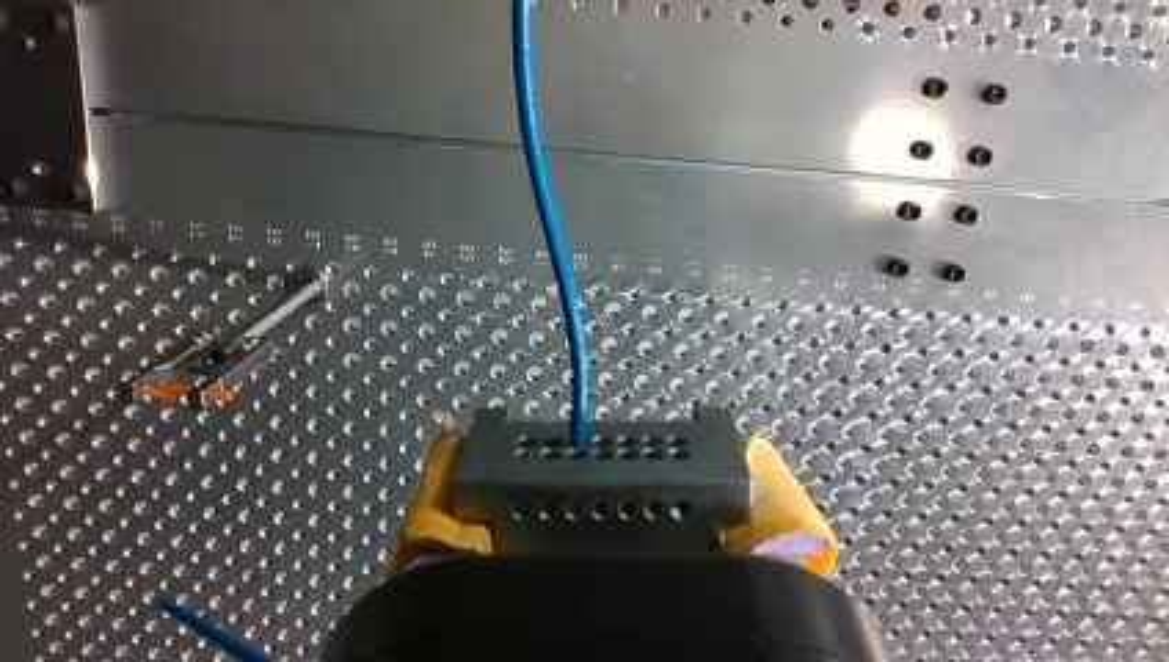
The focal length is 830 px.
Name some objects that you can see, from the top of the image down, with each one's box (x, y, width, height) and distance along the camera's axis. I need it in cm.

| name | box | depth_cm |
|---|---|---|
| black screw | [0, 177, 28, 24] | 41.8 |
| black screw | [882, 257, 28, 22] | 43.5 |
| black screw | [937, 262, 31, 22] | 43.9 |
| silver metal clamp | [119, 270, 209, 141] | 30.5 |

